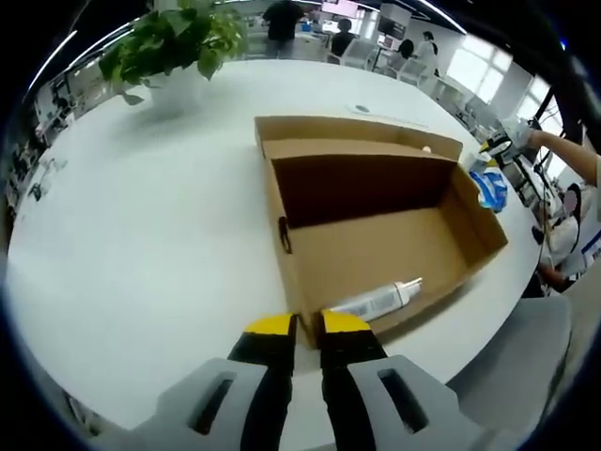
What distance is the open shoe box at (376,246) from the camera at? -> Looks like 237 mm.
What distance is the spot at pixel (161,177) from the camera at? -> Looks like 248 mm.
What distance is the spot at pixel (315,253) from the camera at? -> Looks like 221 mm.
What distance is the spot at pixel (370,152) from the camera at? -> Looks like 197 mm.
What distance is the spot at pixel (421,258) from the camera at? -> Looks like 237 mm.
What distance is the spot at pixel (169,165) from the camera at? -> Looks like 263 mm.
